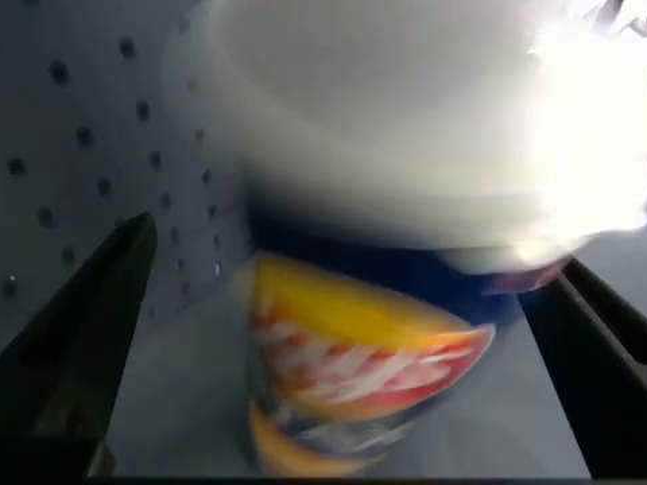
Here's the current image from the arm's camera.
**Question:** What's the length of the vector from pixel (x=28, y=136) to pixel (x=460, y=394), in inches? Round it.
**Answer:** roughly 10 inches

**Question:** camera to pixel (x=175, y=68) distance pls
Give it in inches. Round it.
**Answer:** roughly 8 inches

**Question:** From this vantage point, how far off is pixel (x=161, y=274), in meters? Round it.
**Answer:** roughly 0.26 meters

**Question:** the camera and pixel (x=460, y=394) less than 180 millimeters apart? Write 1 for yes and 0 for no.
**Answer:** 0

